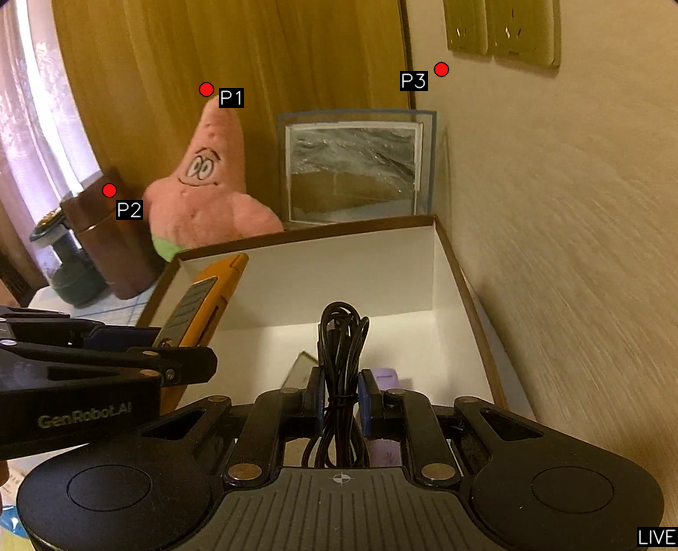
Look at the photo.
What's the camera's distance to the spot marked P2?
37.7 centimeters.
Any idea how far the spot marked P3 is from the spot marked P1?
30.9 centimeters.
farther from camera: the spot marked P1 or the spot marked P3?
The spot marked P1.
